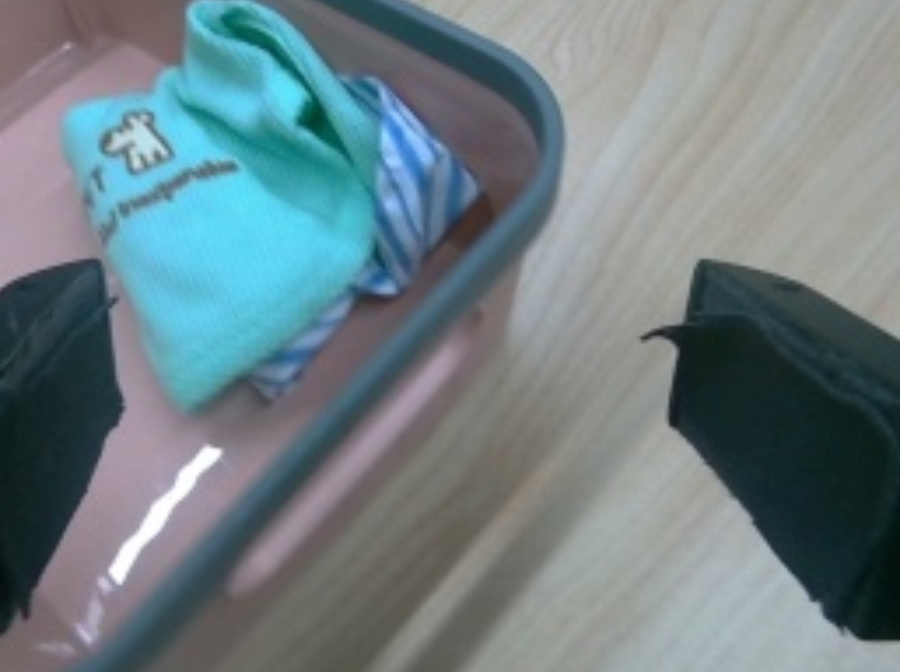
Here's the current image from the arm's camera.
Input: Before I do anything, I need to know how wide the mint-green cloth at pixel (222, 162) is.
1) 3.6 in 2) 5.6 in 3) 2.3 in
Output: 1
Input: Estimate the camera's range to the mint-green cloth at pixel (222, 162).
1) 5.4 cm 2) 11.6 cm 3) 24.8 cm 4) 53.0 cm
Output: 3
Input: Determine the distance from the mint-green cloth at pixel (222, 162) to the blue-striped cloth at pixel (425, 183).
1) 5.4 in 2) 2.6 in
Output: 2
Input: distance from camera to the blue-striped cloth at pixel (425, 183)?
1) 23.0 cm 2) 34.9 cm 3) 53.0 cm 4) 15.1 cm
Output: 1
